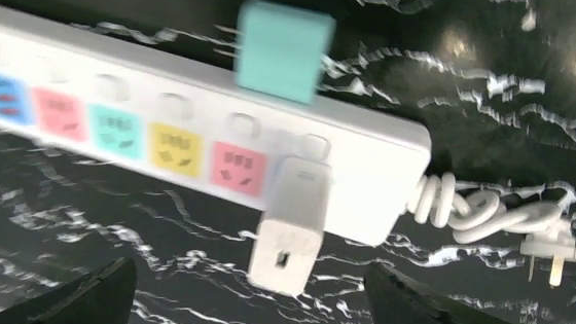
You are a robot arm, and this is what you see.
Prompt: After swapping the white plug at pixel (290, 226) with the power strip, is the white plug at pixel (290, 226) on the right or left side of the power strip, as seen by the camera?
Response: left

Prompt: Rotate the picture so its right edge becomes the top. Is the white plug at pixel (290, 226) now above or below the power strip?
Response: above

